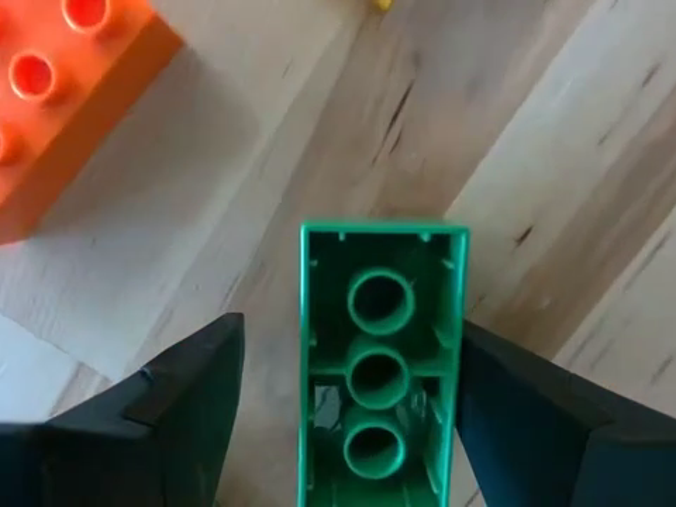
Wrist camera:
how to center the jaws on the green block @ (383, 269)? left or right, up or down, how much
(in inches) No need to be exact. Return JSON. Use signs: + is right and up.
Answer:
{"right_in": 0, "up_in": 1}
Does the orange block @ (20, 75) sit on the left-hand side of the gripper in this picture? Return JSON.
Answer:
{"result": true}
From the end effector's own viewpoint, up or down to point at the orange block @ (20, 75)? Return JSON.
Answer:
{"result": "up"}
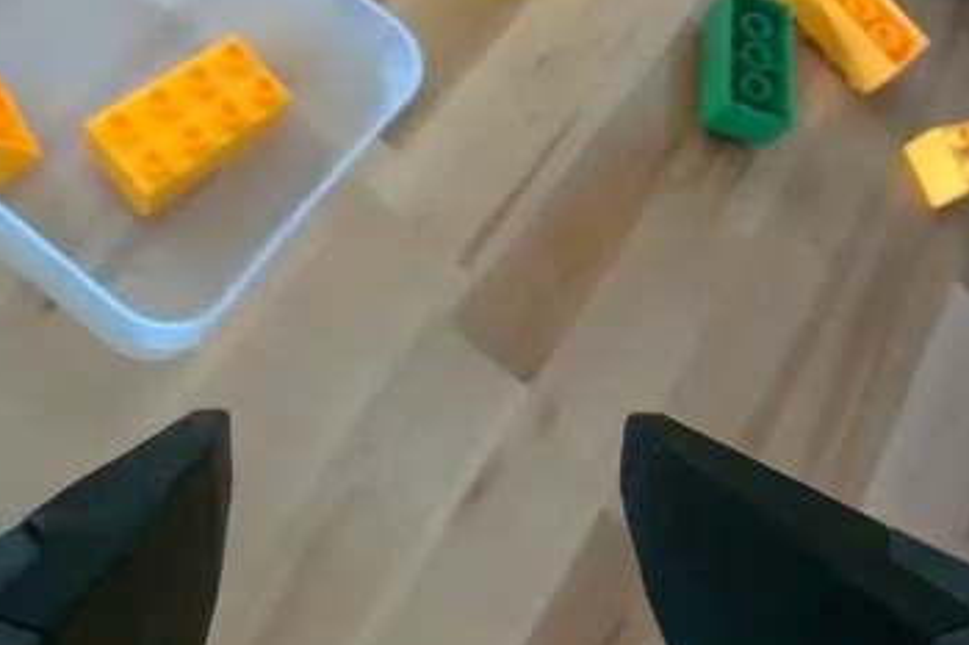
how to center the jaws on the yellow studded plastic brick @ (184, 125)? left or right, up or down, how much
(in inches) No need to be exact. Return JSON. Count right and up as positive.
Answer:
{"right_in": -3, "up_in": 0}
Does the yellow block @ (848, 15) sit on the left-hand side of the gripper in this picture? Return JSON.
Answer:
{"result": false}
From the end effector's own viewpoint, up or down to point at the green block @ (746, 62)? Return JSON.
Answer:
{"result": "up"}
